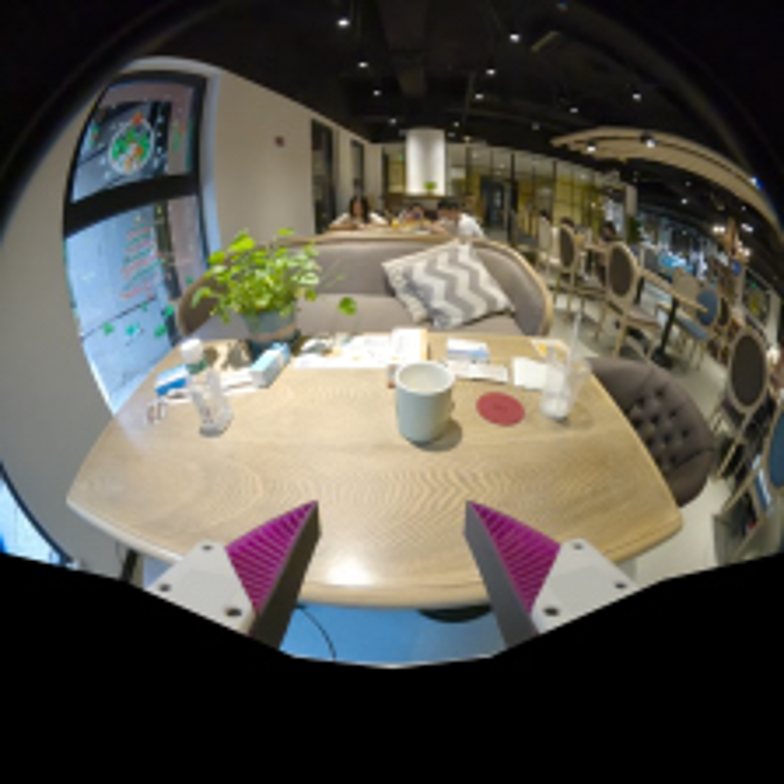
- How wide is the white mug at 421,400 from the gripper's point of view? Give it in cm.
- 7.4 cm
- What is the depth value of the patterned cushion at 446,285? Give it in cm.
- 130.3 cm
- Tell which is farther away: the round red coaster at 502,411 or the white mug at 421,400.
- the round red coaster
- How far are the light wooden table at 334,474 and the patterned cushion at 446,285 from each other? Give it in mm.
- 1115 mm
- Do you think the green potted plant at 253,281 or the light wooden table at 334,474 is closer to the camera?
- the light wooden table
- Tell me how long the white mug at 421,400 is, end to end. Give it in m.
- 0.124 m
